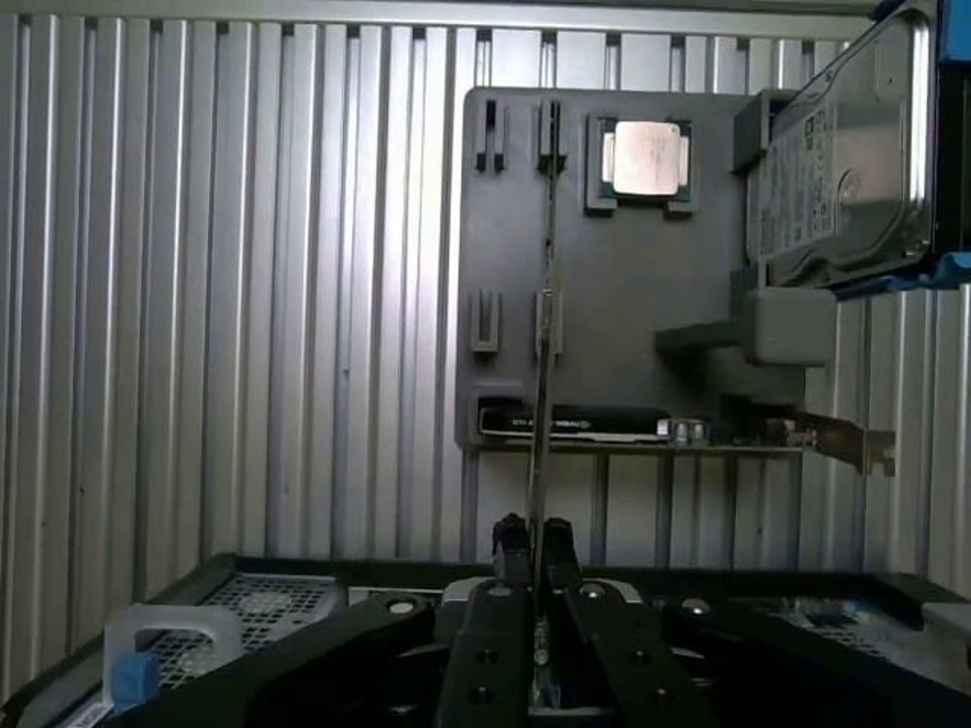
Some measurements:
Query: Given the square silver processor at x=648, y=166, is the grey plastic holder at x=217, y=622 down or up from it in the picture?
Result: down
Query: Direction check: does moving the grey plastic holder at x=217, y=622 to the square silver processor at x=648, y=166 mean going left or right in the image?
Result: right
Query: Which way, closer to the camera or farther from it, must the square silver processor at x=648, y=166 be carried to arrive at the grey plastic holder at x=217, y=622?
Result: closer
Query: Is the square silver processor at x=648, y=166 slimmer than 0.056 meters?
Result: yes
